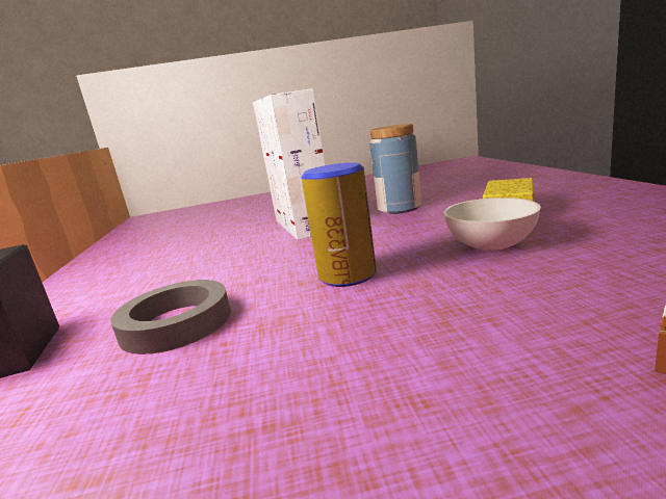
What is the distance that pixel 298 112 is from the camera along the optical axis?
58.6 centimetres

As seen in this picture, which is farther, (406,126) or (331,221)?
(406,126)

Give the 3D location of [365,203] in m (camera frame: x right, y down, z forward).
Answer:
(0.034, -0.048, 0.428)

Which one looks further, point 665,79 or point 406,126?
point 665,79

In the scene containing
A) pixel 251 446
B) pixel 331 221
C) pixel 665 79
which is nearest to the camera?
pixel 251 446

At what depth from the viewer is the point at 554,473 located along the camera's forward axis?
19.8cm

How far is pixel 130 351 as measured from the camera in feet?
1.23

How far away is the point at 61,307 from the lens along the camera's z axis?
51.2 cm

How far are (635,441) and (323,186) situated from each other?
0.982 feet

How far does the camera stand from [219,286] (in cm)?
43.2

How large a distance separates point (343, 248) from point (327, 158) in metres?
0.71

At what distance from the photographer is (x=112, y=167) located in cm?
100.3

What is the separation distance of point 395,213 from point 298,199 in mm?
173

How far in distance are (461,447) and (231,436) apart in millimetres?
135

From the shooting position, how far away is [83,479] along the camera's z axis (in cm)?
23.9

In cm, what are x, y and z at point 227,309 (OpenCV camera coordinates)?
(-10.5, 5.9, 41.3)

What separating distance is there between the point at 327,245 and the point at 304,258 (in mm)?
127

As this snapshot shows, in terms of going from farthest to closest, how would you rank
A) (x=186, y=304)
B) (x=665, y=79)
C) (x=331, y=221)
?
1. (x=665, y=79)
2. (x=186, y=304)
3. (x=331, y=221)

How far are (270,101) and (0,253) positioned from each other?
14.24 inches

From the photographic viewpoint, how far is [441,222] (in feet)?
1.99

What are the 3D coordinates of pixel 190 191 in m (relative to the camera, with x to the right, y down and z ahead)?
(-0.362, -0.147, 1.063)

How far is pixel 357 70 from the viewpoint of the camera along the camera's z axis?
104.5 centimetres
